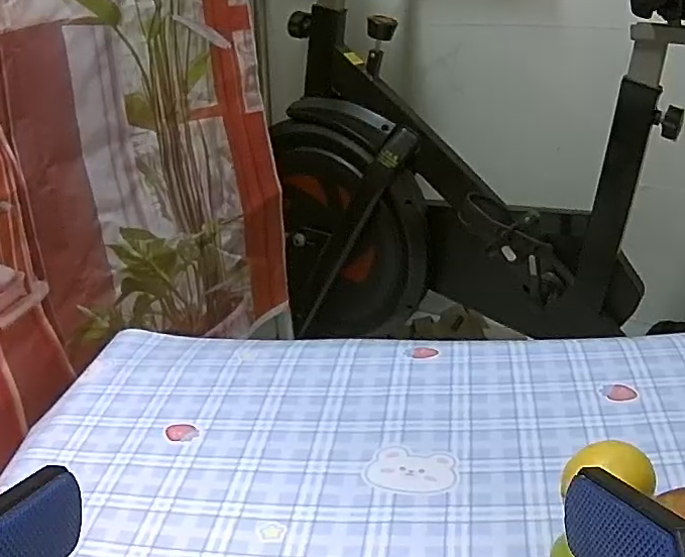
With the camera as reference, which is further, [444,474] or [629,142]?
[629,142]

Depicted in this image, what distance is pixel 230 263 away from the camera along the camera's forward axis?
1.290 metres

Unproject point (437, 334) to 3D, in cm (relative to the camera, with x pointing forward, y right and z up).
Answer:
(158.7, 20.0, -11.7)

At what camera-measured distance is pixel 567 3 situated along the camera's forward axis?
51.82 inches

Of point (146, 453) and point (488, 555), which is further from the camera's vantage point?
point (146, 453)

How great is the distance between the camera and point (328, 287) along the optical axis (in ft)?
4.909

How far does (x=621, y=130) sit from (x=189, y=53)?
2.235 ft

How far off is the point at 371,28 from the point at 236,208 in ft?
1.270

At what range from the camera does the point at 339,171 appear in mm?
1371

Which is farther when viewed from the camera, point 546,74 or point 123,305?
point 546,74

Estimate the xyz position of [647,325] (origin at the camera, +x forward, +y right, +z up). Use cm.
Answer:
(146.5, 62.5, -9.4)

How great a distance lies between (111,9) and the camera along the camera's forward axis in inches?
39.83

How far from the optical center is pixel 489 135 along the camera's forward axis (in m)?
1.516

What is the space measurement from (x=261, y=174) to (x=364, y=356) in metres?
0.725

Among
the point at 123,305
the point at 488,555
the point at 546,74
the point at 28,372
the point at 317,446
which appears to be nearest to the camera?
the point at 488,555

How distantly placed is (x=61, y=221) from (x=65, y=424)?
0.487m

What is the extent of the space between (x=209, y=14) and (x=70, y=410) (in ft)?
2.532

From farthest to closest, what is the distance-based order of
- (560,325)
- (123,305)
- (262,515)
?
1. (560,325)
2. (123,305)
3. (262,515)

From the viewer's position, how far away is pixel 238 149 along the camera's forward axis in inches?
49.89

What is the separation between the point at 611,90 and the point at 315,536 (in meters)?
1.151

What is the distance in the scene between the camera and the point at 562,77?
1.383 metres

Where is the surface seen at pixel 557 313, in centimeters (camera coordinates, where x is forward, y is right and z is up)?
(125.7, 36.6, -5.8)

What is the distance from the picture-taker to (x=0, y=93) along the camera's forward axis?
2.924 ft
